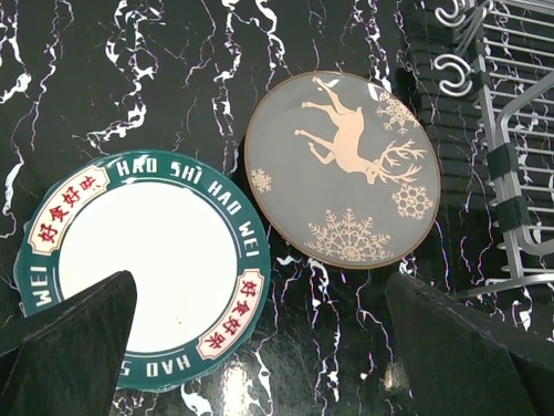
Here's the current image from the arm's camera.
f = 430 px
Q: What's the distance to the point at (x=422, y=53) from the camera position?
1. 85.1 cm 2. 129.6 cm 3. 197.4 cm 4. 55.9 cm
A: 4
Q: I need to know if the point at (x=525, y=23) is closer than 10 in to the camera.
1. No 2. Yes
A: 1
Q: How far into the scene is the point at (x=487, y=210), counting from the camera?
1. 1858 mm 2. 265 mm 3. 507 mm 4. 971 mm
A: 3
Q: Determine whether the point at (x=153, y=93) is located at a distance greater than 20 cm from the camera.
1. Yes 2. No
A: 1
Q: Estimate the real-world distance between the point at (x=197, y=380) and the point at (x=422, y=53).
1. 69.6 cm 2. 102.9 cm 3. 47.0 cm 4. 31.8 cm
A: 3
